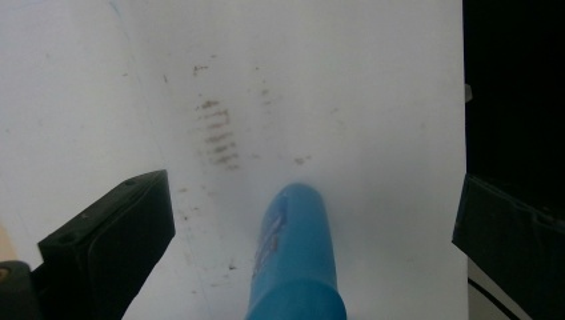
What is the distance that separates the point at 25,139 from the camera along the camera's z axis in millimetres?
296

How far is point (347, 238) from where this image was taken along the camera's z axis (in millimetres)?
309

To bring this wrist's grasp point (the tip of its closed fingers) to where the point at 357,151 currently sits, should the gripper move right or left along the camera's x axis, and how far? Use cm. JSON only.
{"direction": "right", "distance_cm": 6.4}

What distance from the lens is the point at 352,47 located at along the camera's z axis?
261 mm

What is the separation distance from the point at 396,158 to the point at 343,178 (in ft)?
0.18

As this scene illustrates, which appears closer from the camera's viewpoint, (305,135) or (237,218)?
(305,135)

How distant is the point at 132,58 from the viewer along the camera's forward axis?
271 mm

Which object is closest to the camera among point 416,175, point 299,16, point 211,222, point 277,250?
point 277,250

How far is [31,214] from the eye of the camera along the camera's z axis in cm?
31.9

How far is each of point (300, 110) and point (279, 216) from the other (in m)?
0.10

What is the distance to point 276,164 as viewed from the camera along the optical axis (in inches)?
11.48

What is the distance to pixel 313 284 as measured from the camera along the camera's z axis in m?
0.15

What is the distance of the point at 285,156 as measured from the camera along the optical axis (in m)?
0.29

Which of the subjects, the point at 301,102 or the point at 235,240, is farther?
the point at 235,240

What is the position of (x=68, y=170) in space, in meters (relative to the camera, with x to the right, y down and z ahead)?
(-0.226, 0.010, 0.303)

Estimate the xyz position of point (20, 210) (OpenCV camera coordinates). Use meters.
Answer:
(-0.290, 0.055, 0.318)

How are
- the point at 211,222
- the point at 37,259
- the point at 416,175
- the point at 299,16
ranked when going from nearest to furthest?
the point at 299,16, the point at 416,175, the point at 211,222, the point at 37,259

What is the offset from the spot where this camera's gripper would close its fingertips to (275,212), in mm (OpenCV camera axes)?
(-16, 39, 142)

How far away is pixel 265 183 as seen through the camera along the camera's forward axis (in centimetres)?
29.7

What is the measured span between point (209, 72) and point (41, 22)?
162 millimetres

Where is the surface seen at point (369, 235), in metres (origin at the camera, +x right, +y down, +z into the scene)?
(0.093, 0.080, 0.307)

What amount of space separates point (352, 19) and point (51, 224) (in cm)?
38.2

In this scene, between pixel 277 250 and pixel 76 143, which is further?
pixel 76 143

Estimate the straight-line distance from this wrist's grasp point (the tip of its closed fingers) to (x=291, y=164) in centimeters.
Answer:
17.7

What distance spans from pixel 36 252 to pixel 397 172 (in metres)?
0.41

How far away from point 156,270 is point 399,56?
0.34 metres

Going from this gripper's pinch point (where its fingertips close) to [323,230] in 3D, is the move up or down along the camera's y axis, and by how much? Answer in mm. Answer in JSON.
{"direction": "down", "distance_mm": 46}
